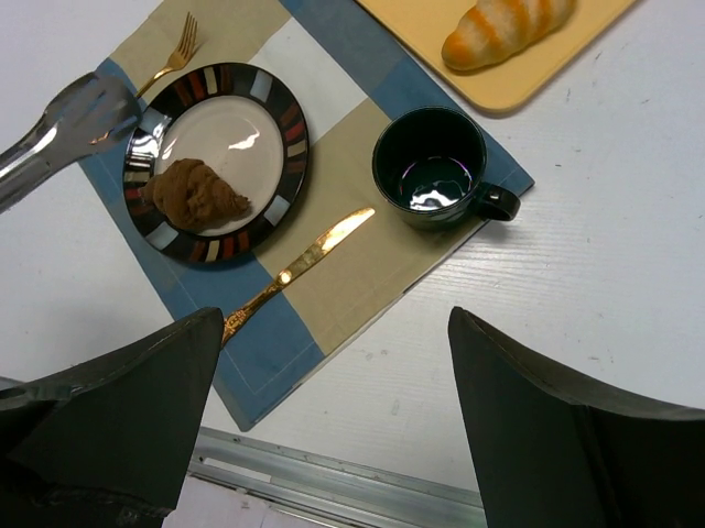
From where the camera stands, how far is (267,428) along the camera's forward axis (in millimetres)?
430

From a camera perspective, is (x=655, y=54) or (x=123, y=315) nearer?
(x=655, y=54)

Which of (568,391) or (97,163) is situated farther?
(97,163)

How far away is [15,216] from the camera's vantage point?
55.4cm

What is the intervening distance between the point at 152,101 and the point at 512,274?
0.431 metres

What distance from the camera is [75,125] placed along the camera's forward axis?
31.6 cm

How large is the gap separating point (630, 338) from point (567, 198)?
131mm

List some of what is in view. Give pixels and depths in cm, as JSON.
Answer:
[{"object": "gold fork", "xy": [177, 56], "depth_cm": 51.5}, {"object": "gold knife", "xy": [299, 265], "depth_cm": 44.1}, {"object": "dark green mug", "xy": [432, 167], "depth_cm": 41.1}]

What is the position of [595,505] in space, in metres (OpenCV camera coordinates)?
(0.039, 0.038, 0.069)

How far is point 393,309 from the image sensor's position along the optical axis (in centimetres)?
41.2

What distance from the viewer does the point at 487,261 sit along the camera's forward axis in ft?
1.301

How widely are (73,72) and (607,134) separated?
25.01 inches

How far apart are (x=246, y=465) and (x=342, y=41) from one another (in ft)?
1.492

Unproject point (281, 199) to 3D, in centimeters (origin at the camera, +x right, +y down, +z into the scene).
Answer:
(-7.2, -7.2, 43.5)

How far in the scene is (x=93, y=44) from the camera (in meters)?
0.555

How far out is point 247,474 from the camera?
43.1 centimetres

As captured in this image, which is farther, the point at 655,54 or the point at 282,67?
the point at 282,67

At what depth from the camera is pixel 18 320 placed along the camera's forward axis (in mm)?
531
